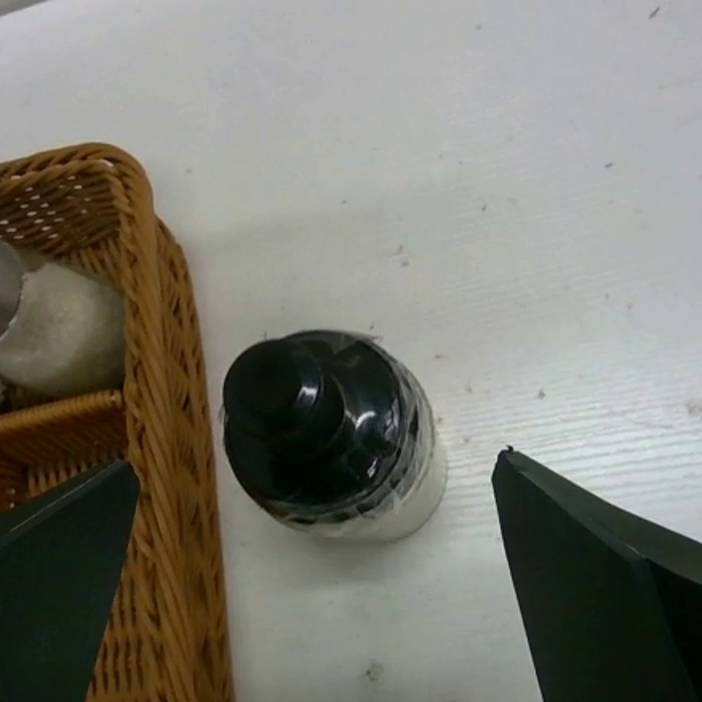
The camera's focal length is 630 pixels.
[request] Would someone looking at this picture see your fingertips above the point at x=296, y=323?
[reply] No.
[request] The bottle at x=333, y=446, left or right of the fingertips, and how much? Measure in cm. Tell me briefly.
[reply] Around 0.5 cm right.
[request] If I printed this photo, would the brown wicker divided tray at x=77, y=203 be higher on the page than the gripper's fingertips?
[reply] Yes.
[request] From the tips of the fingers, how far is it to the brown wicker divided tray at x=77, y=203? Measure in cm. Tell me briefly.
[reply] approx 23.2 cm
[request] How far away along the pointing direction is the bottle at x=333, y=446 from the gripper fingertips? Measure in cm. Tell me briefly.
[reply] Estimated 1.5 cm.
